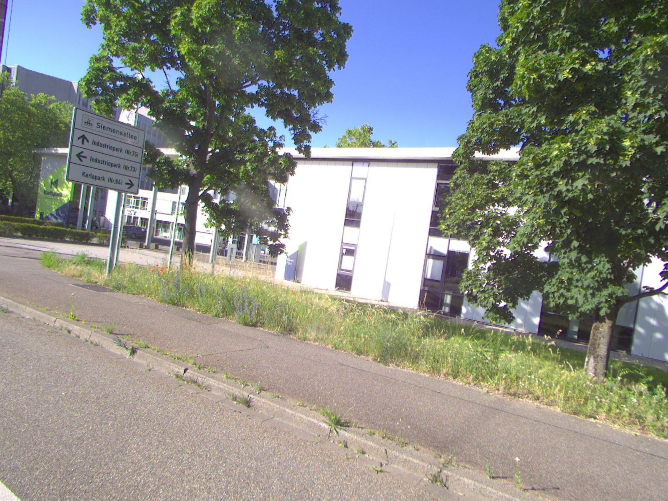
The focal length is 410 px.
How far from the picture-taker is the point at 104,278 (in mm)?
13075

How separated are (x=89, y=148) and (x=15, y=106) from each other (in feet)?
164

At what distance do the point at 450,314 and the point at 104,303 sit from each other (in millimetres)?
16928

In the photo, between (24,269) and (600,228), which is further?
(24,269)

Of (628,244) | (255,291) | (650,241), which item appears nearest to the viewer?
(650,241)

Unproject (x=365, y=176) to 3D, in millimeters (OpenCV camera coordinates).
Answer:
(1897, -4199, 24417)

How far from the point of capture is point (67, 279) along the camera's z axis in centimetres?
1117

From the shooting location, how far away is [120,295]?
962 centimetres

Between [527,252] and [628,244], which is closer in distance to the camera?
[628,244]

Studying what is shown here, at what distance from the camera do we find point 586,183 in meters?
4.75

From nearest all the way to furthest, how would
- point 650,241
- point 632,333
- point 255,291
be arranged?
point 650,241 → point 255,291 → point 632,333

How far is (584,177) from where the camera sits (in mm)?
4829

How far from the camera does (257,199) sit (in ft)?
57.7

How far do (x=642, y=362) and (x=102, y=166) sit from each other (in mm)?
19288

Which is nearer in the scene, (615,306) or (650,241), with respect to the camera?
(650,241)

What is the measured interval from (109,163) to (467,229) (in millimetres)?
9428

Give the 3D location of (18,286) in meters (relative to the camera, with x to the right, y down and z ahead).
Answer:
(-6.66, 0.74, 8.90)

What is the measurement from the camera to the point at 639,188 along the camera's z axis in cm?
658

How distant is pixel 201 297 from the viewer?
8562mm

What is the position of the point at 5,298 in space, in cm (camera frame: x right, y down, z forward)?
(-579, 81, 744)

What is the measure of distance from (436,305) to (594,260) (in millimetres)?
18930

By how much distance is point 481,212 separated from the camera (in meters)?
8.98

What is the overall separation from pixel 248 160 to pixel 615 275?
10.0 meters
